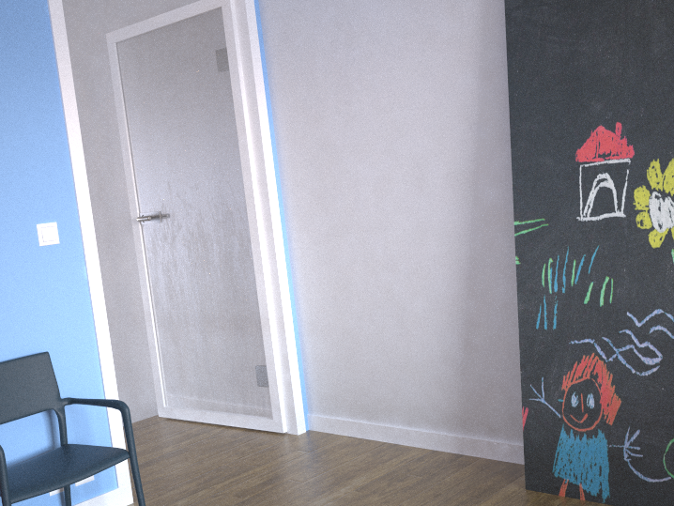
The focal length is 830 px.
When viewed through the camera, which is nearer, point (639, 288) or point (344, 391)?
point (639, 288)

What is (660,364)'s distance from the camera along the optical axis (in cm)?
260

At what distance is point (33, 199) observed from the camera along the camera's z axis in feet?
9.76

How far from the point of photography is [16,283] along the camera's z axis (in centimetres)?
292

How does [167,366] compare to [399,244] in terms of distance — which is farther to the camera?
[167,366]

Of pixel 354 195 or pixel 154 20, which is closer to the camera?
pixel 354 195

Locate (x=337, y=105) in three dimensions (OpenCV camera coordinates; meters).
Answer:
(0.00, -0.63, 3.59)

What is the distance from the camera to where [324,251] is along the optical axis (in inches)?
148

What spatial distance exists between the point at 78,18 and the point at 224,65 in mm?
1470

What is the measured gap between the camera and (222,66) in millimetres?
3869

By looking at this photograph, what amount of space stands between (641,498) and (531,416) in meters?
0.44

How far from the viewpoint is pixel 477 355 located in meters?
3.27

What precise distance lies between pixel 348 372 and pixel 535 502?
46.0 inches

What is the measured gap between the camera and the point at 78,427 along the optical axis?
3.07m

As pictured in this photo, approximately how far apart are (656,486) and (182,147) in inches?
104

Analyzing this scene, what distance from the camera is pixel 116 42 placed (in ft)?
14.2

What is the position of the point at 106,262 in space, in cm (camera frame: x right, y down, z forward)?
(-139, 6, 498)

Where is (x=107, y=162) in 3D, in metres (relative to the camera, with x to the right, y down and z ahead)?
(-1.34, -0.53, 4.83)

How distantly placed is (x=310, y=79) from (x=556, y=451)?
1873mm

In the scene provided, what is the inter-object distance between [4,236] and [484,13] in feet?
6.22

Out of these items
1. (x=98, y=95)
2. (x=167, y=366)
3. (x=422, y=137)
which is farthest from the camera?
(x=98, y=95)

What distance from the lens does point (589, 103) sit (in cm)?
273

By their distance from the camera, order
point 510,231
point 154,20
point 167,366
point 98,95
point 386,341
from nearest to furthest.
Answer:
point 510,231, point 386,341, point 154,20, point 167,366, point 98,95
